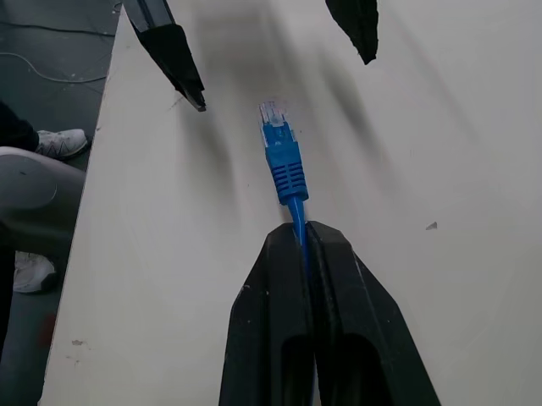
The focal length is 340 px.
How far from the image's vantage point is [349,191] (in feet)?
0.540

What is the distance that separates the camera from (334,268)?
0.070m

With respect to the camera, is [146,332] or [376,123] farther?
[376,123]

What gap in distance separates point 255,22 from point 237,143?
10.9 centimetres

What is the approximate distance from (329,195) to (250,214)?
0.040m

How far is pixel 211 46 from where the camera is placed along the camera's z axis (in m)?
0.220

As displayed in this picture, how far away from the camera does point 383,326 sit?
6.2 centimetres

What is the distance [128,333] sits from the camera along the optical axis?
132 millimetres

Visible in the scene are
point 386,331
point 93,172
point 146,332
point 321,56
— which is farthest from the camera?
point 321,56

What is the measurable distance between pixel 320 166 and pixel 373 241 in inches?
1.85

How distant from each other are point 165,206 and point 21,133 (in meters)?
0.957

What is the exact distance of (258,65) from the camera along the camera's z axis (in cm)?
21.2

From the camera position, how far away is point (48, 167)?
0.322 meters

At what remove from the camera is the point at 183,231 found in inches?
6.03

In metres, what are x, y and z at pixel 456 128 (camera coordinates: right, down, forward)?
(0.107, -0.043, 0.187)

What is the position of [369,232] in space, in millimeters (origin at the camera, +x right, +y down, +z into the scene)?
(47, 13, 153)

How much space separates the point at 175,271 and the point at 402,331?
0.104 m

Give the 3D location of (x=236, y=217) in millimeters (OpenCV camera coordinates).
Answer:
(-14, 7, 157)

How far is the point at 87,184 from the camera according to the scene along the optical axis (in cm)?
16.7

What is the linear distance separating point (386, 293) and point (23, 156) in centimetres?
35.4

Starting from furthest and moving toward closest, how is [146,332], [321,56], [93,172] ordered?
[321,56]
[93,172]
[146,332]

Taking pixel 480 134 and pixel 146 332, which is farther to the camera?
pixel 480 134
